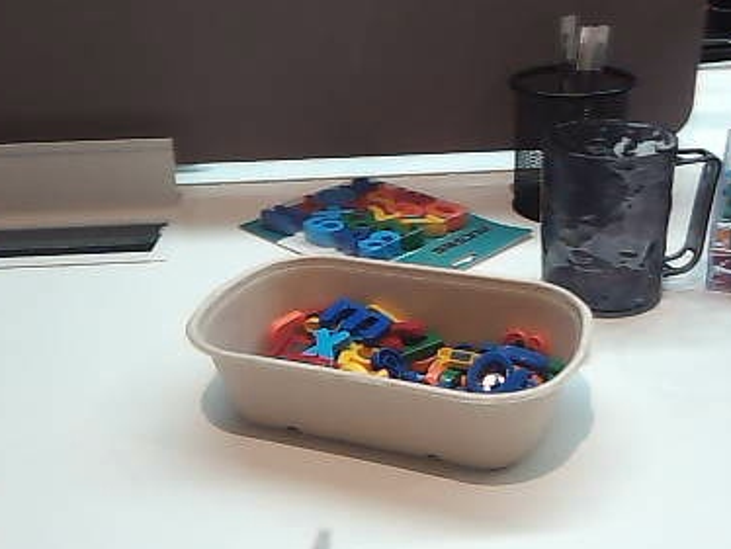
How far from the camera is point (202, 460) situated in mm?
411

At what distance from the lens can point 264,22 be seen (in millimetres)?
680

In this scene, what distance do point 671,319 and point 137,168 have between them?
1.359 ft

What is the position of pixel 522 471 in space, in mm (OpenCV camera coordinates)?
(69, 86, 388)

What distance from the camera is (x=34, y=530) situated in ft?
1.235

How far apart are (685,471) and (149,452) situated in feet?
0.786

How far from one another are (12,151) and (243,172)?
0.178 meters

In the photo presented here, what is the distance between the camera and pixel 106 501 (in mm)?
390

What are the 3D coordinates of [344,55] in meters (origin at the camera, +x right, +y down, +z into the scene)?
(-0.016, -0.171, 0.692)

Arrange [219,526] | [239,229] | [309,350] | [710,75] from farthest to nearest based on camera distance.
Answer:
[710,75] > [239,229] > [309,350] > [219,526]

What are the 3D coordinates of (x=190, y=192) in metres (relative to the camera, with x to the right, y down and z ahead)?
(-0.143, -0.067, 0.737)

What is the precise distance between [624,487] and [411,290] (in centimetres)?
15.0

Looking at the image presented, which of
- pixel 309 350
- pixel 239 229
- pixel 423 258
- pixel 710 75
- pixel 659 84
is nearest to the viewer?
pixel 309 350

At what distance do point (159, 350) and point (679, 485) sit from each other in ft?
0.929

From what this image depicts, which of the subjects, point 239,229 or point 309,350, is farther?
point 239,229

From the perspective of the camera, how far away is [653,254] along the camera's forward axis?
1.634 ft

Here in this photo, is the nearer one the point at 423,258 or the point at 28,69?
the point at 423,258

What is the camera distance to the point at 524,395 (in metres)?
0.355

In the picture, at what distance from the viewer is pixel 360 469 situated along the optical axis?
0.396 m

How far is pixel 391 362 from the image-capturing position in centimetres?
43.2

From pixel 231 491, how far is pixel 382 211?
0.965 ft

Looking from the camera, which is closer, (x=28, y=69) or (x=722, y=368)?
(x=722, y=368)

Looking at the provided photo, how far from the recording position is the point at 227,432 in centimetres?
42.9
